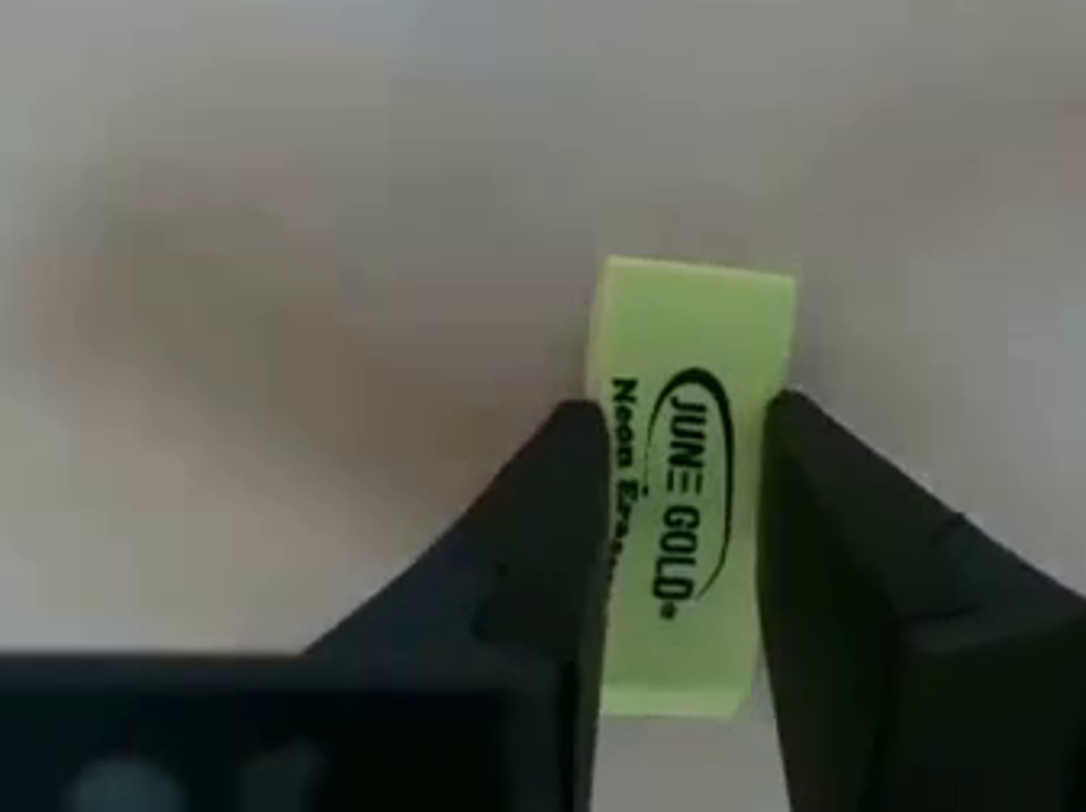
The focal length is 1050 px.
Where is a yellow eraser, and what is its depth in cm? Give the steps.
Pixel: (681, 462)
Opposite edges: (649, 716), (699, 264)
Apparent size = sqrt((699 - 649)^2 + (716 - 264)^2) = 455 px
Actual size ≈ 4.8 cm
Depth = focal length * actual size / apparent size = 1050 * 4.8 / 455 = 11.1 cm
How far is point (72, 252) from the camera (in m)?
0.115
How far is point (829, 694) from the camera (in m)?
0.080
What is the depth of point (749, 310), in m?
0.111
